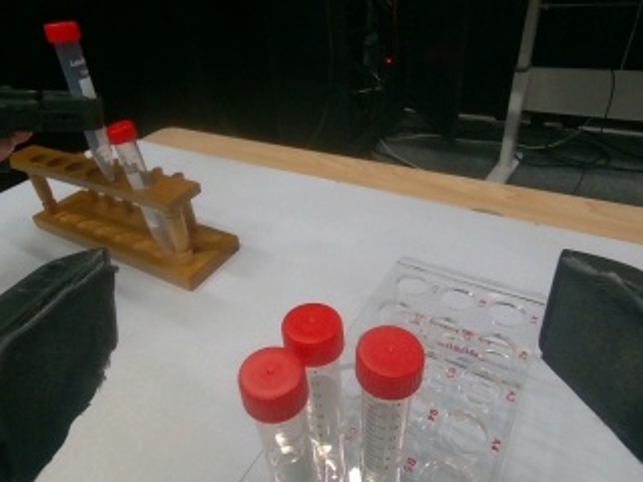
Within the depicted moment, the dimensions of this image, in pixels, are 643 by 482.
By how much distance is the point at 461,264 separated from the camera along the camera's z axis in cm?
36.5

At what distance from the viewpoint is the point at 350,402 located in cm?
18.6

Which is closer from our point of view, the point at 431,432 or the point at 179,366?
the point at 431,432

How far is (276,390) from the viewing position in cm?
12.7

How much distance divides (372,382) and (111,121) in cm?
156.3

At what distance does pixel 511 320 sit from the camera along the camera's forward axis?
22.0 centimetres

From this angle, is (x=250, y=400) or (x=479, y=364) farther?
(x=479, y=364)

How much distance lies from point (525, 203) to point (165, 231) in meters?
0.356

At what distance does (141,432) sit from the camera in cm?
25.4

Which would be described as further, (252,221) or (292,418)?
(252,221)

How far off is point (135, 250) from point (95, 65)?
1.251 metres

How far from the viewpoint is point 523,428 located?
0.813ft

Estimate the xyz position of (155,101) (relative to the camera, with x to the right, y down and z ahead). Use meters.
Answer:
(-0.622, -0.524, 1.584)

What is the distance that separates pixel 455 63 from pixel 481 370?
5.165 feet

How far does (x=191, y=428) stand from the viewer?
25.5cm

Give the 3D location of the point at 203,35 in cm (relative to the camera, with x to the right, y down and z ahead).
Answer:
(-44.1, -77.2, 159.6)

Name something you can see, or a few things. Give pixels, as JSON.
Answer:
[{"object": "clear rack", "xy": [473, 332]}]

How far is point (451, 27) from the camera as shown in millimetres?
1570
